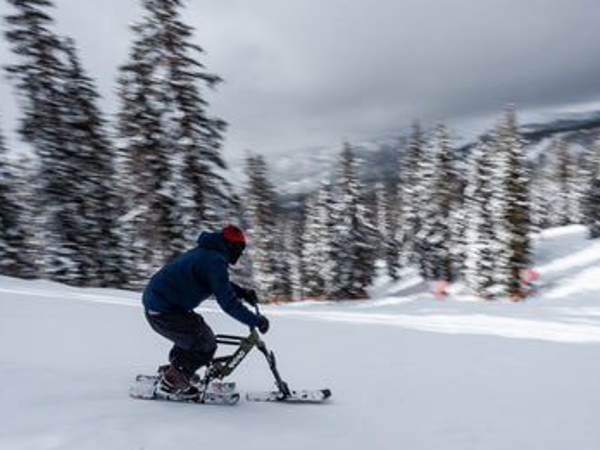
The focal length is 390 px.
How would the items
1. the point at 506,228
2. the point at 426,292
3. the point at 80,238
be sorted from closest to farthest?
the point at 80,238 → the point at 506,228 → the point at 426,292

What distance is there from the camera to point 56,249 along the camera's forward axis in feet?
65.8

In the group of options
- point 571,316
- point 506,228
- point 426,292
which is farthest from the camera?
point 426,292

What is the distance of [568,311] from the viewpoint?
14364 mm

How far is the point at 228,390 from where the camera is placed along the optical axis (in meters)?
5.04

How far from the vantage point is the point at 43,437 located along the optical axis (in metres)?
3.36

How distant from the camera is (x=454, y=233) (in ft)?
132

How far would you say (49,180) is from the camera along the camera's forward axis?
2007cm

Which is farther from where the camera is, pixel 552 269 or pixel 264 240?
pixel 264 240

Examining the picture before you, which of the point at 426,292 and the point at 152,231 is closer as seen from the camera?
the point at 152,231

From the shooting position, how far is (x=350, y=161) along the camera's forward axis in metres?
34.9

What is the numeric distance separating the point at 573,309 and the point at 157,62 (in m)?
19.5

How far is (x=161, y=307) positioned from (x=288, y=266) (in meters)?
49.3

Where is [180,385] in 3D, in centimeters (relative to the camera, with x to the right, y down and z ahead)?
(-147, 200, 478)

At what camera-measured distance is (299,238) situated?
170 ft

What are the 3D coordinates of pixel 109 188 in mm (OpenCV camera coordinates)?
(-10414, -1894, 22176)

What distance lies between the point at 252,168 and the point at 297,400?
1293 inches

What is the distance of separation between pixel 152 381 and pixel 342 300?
3120cm

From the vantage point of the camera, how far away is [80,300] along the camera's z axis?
952 centimetres

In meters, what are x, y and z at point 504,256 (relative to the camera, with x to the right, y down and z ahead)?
(16.38, 2.56, 30.65)

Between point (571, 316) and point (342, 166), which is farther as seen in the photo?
point (342, 166)

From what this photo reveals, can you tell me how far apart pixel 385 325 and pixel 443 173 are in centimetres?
3153

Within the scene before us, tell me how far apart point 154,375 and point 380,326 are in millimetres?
6559
